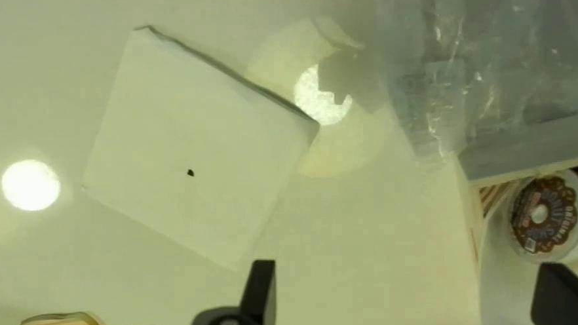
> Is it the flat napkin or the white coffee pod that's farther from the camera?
flat napkin
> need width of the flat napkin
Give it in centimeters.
12.1
